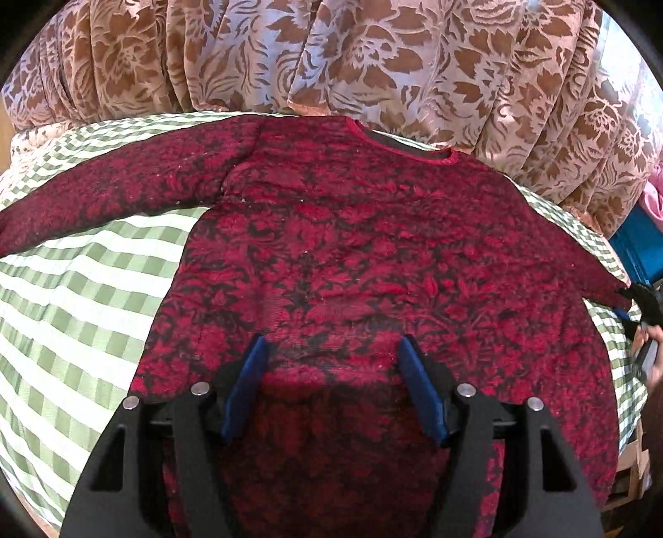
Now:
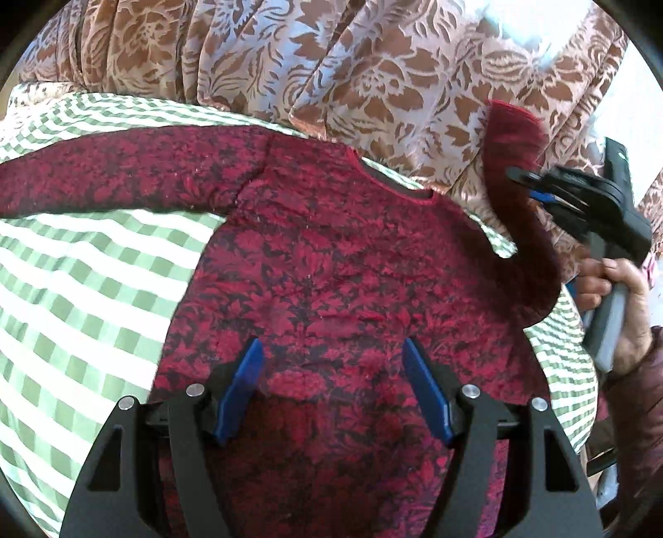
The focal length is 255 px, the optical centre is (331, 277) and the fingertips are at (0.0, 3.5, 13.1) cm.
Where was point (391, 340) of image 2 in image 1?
[414, 317]
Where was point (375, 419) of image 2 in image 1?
[392, 418]
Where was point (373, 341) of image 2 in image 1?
[389, 321]
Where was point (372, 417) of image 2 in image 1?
[387, 415]
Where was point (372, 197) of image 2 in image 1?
[379, 161]
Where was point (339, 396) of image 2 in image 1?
[343, 392]
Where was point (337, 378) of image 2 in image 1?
[341, 371]
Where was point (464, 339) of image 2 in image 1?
[509, 307]
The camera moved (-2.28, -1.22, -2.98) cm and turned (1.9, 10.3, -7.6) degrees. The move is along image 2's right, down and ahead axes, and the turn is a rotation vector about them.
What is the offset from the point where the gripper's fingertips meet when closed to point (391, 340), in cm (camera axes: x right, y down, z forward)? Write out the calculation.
Match in image 1: (414, 317)
Lens distortion: small
With the camera's turn undone = (414, 317) rotated by (-1.9, -10.3, 7.6) degrees = (360, 331)
Parallax in x = 360 - 391 = -31 px
Pixels from centre = 360 - 331 = 29 px
Depth = (focal length * move right - pixels from centre * move ahead) / parallax = (255 * (-2.28) - 29 * (-2.98)) / (-31) = (-581.4 - (-86.42)) / (-31) = -494.98 / (-31) = 16.0 cm
Right of the camera ≈ 3.9 cm
Down from the camera ≈ 4.1 cm
From the fingertips = (right, down, depth) - fingertips = (3.9, 4.1, 16.0) - (0.0, 3.5, 13.1) = (3.9, 0.6, 2.9) cm
Is that point where the fingertips would close? no
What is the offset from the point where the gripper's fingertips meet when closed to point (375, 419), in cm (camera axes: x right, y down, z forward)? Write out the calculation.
Match in image 1: (392, 418)
Lens distortion: large, but it has little effect on this depth
With the camera's turn undone = (392, 418) rotated by (-1.9, -10.3, 7.6) degrees = (326, 430)
Parallax in x = 326 - 375 = -49 px
Pixels from centre = 326 - 331 = -5 px
Depth = (focal length * move right - pixels from centre * move ahead) / parallax = (255 * (-2.28) - (-5) * (-2.98)) / (-49) = (-581.4 - 14.9) / (-49) = -596.3 / (-49) = 12.2 cm
Right of the camera ≈ 2.4 cm
Down from the camera ≈ 7.8 cm
From the fingertips = (right, down, depth) - fingertips = (2.4, 7.8, 12.2) - (0.0, 3.5, 13.1) = (2.4, 4.3, -0.9) cm
Is that point where the fingertips would close? no
